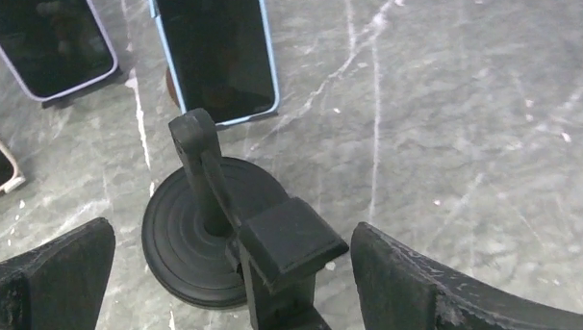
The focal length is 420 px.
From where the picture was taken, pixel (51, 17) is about 11.3 inches away.
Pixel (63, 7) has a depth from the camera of 11.3 inches.
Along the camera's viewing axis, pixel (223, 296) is 10.8 inches out.
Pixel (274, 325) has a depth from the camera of 6.7 inches.
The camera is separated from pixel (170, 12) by 10.9 inches.
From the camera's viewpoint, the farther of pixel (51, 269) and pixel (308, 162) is pixel (308, 162).
